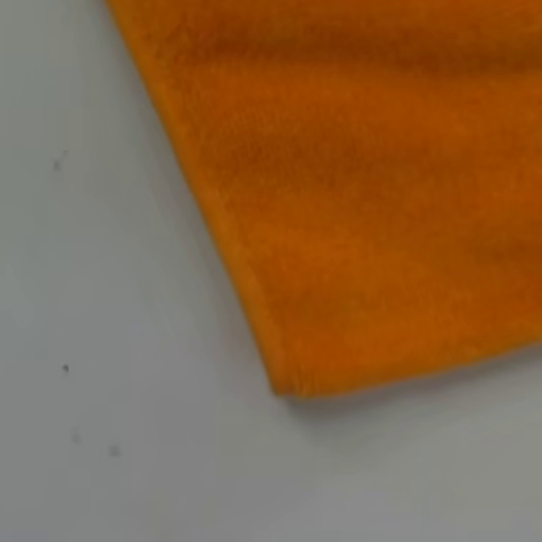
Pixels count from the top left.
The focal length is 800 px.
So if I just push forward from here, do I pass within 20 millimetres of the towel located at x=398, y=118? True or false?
false
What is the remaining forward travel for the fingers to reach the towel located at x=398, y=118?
90 millimetres
